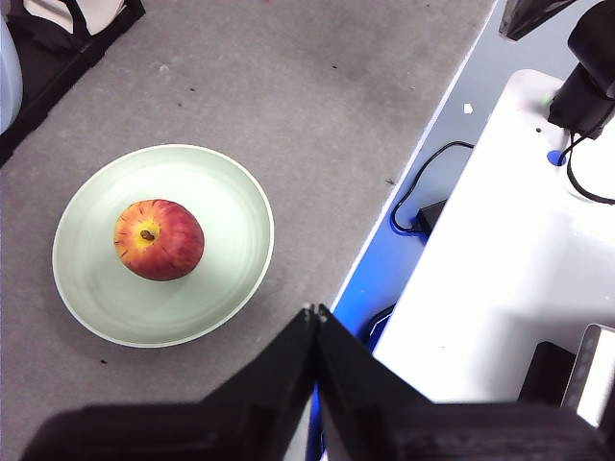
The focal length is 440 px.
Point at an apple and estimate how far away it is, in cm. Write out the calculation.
Position in the image: (159, 239)
Edge pixels: (159, 200), (159, 280)
Span in pixels = 280 − 200 = 80 px
Physical span ≈ 7.1 cm
Distance from the camera = focal length × physical span ÷ span in pixels = 440 × 7.1 ÷ 80 = 39.0 cm
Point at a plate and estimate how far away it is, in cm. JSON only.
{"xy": [222, 250], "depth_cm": 41.7}
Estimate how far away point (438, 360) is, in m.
0.38
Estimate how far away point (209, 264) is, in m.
0.41
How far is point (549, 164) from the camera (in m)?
0.46
